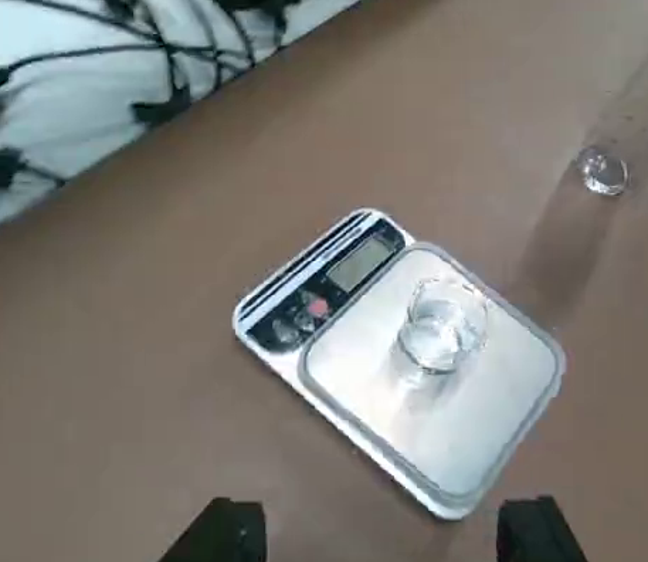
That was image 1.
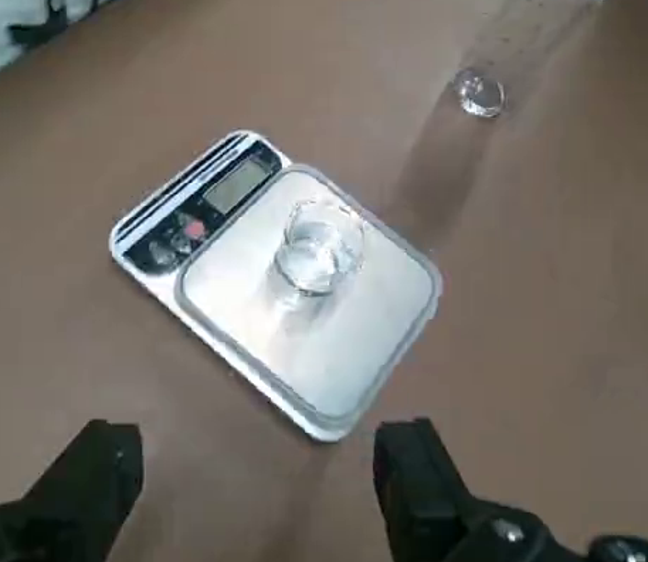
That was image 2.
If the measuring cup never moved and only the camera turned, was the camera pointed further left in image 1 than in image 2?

Yes.

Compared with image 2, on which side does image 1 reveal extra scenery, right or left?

Left.

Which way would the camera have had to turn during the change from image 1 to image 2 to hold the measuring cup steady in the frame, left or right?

Left.

